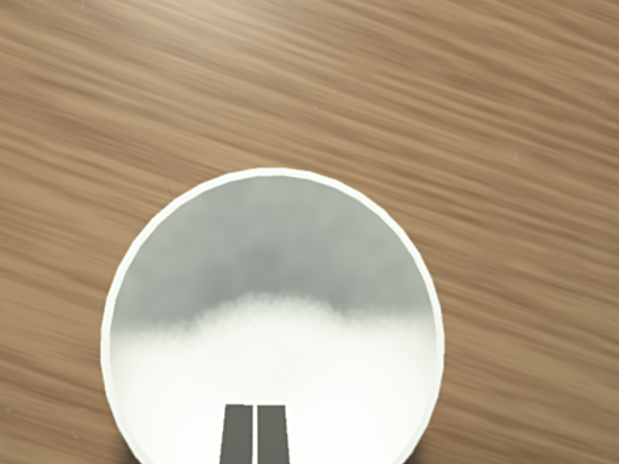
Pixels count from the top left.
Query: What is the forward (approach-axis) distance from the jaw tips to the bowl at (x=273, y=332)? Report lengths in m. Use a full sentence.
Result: The along-axis distance from the fingertips to the bowl at (x=273, y=332) works out to 0.056 meters.
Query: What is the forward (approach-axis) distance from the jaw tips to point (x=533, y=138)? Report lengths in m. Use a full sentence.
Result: The along-axis distance from the fingertips to point (x=533, y=138) works out to 0.119 meters.
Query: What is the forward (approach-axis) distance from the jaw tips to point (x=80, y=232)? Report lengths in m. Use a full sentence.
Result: The along-axis distance from the fingertips to point (x=80, y=232) works out to 0.071 meters.
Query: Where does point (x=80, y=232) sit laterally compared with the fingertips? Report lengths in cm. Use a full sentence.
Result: I need to move sideways to line up with point (x=80, y=232), and the move is 8.2 centimeters to the left.
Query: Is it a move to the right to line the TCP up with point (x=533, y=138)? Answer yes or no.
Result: yes
